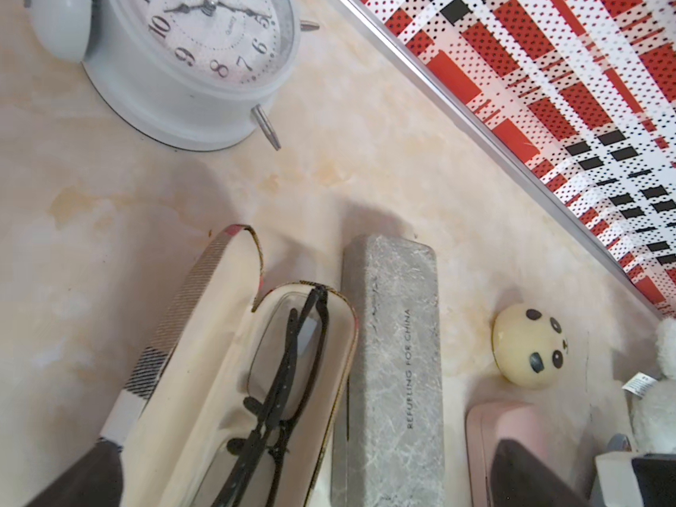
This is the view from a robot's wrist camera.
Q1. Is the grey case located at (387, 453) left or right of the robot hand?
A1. Right.

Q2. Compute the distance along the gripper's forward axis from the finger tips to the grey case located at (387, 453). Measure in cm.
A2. Approximately 8.8 cm.

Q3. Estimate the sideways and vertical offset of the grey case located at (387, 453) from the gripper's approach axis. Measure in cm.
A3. Right: 4.8 cm and down: 11.8 cm.

